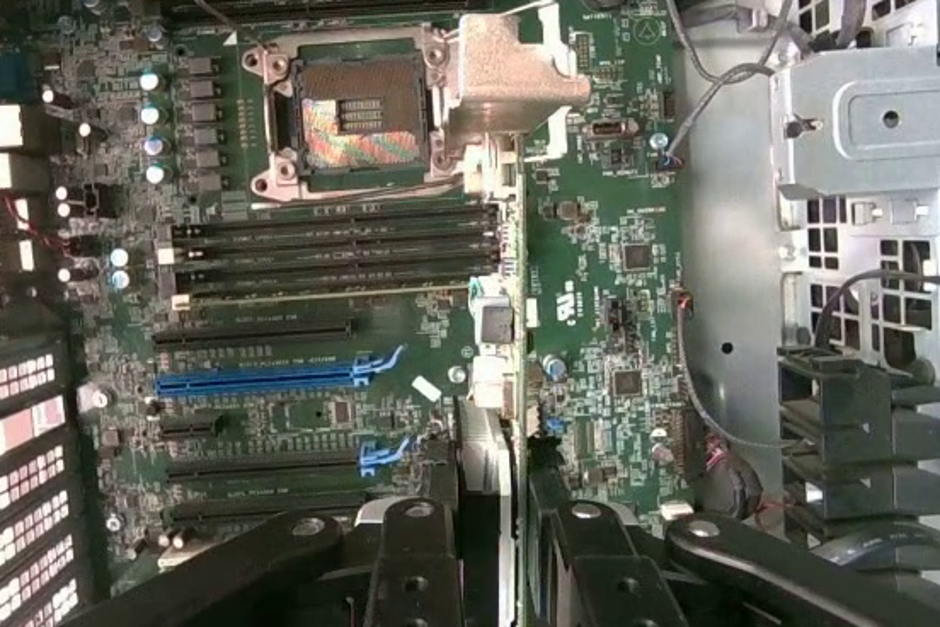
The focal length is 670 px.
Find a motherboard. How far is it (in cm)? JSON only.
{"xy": [343, 237], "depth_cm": 30.3}
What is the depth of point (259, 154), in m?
0.30
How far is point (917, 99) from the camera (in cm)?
22.8
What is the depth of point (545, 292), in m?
0.31
